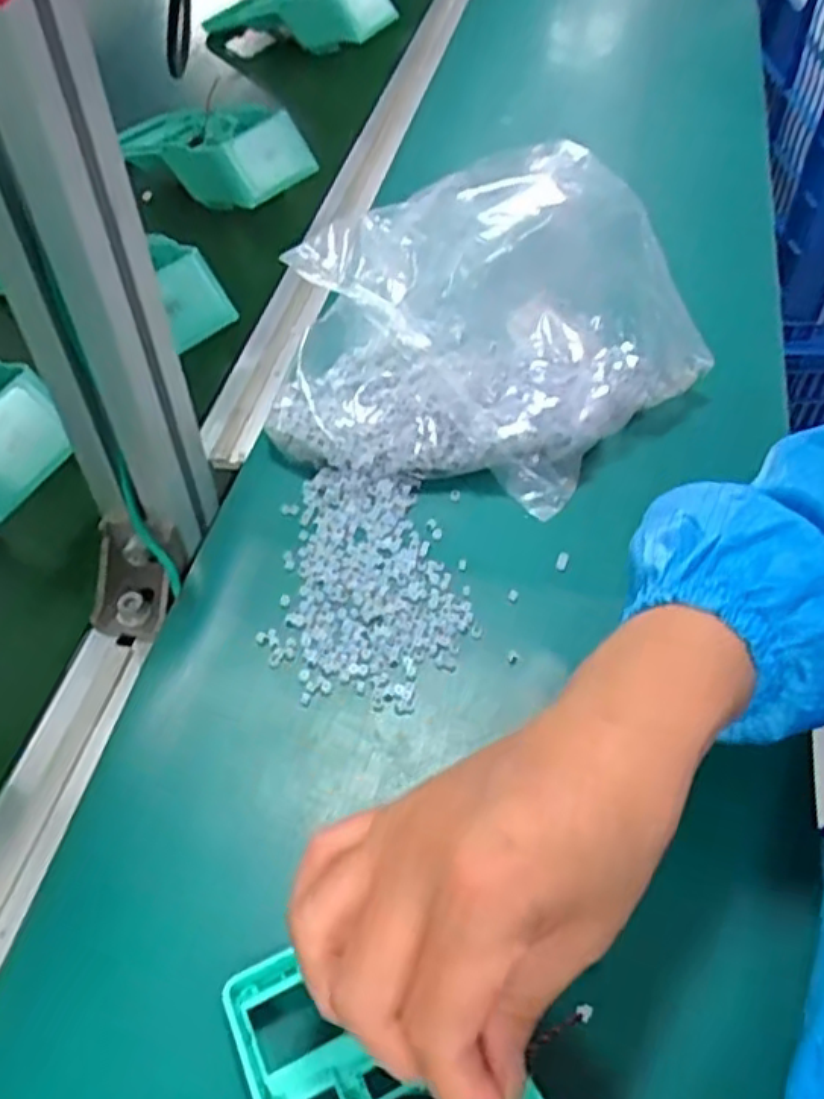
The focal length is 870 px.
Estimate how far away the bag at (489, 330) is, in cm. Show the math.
Opposite edges: (293, 358), (713, 358)
Physical size ≈ 22.6 cm
Apparent size = 713 - 293 = 420 px
Distance = focal length * physical size / apparent size = 870 * 22.6 / 420 = 46.8 cm
